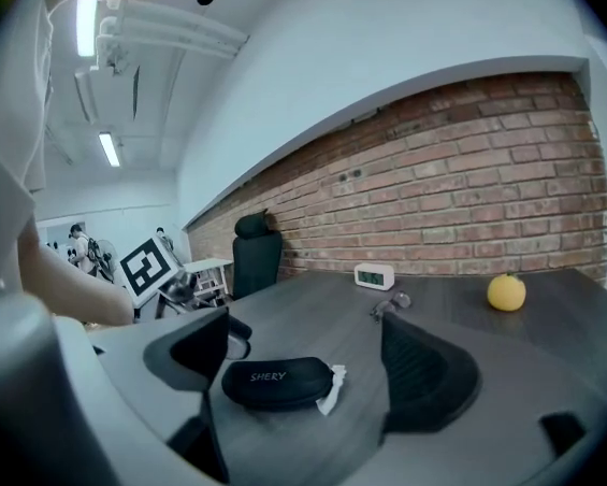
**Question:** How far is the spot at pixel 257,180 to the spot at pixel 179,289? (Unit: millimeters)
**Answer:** Approx. 1114 millimeters.

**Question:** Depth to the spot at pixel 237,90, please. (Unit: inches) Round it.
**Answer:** Approx. 37 inches.

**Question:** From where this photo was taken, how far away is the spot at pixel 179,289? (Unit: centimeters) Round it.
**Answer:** Approx. 17 centimeters.

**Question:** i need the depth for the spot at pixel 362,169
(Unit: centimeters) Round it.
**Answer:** Approx. 61 centimeters.

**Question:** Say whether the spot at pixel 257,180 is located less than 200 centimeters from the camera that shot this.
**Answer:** Yes.

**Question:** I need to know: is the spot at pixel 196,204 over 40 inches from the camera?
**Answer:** Yes.

